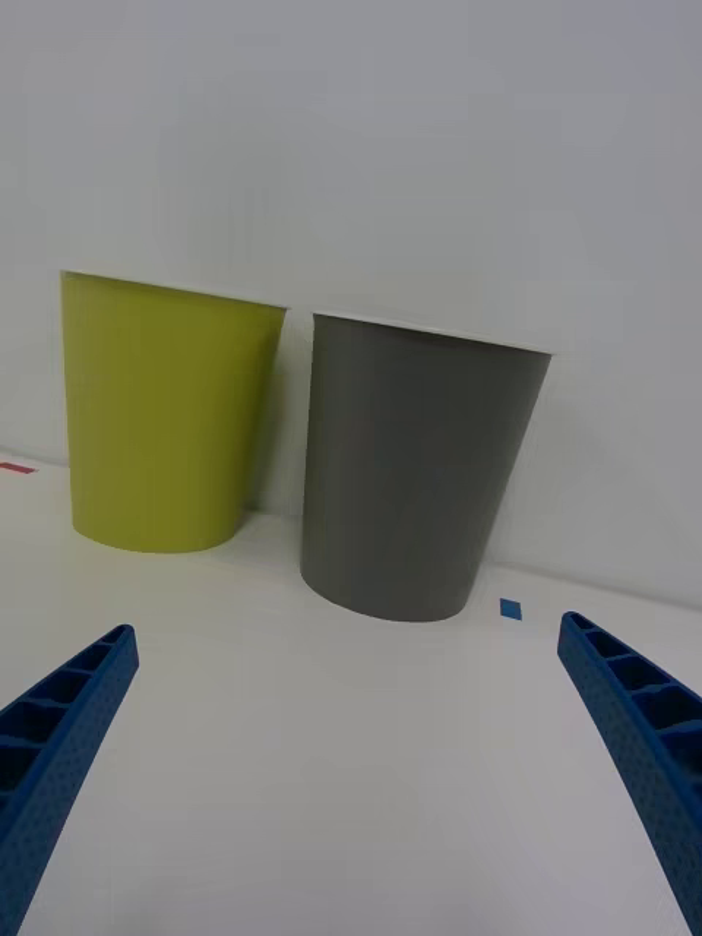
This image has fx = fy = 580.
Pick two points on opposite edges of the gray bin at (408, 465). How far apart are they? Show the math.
Real size: about 16.3 cm
Edge pixels: (308, 458), (504, 492)
Size in the image = sqrt((504 - 308)^2 + (492 - 458)^2) = 199 px
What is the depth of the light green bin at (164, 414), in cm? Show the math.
Real size: about 16.1 cm
Edge pixels: (68, 405), (254, 436)
Size in the image = sqrt((254 - 68)^2 + (436 - 405)^2) = 189 px
Depth = focal length * real size / size in the image = 580 * 16.1 / 189 = 49.4 cm
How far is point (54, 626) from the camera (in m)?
0.378
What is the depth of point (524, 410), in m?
0.436
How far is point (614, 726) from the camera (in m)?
0.116
